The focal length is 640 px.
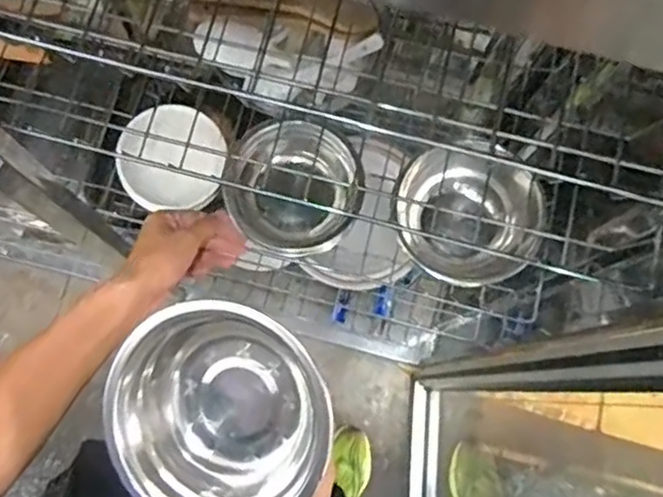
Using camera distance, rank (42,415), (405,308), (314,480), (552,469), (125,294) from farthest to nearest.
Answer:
1. (552,469)
2. (405,308)
3. (125,294)
4. (42,415)
5. (314,480)

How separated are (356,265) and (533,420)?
2.752 feet

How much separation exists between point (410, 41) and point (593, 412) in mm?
1032

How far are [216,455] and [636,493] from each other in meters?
1.280

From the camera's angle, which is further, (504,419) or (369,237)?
(504,419)

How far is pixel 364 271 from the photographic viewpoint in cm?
77.6

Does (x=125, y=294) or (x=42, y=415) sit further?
(x=125, y=294)

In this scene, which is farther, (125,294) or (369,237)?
(369,237)

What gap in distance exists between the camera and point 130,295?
1.820ft

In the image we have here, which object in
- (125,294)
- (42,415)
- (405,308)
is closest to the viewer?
(42,415)

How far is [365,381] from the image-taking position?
4.773 ft

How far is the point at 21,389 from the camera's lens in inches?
18.97

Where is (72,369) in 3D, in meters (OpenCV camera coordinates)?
(-0.211, 0.098, 0.515)

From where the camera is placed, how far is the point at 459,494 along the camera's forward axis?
1.376 meters

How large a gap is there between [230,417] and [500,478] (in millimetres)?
1101

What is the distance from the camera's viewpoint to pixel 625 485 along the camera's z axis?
1435mm

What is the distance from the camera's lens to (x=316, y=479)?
0.399 m

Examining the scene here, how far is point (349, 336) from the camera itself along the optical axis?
128.7cm

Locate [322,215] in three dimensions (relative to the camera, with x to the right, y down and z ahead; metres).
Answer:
(-0.010, -0.038, 0.722)

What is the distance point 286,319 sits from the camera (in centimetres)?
129.7

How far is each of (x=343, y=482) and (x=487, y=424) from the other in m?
0.331

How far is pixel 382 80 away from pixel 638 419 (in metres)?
1.065

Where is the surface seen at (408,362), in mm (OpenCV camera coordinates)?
(155, 230, 1315)
